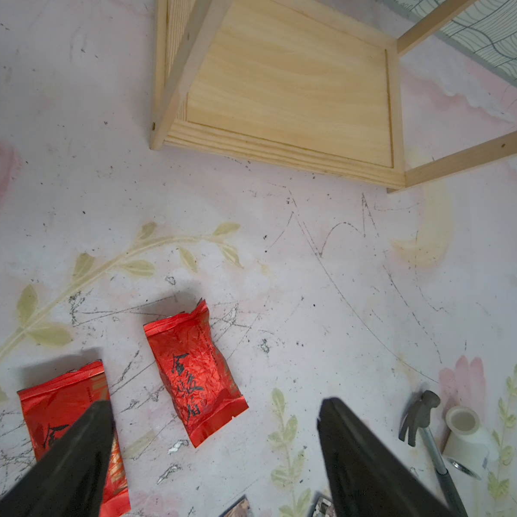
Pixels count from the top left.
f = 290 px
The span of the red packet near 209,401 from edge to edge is 4.9 cm.
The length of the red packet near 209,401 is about 9.3 cm.
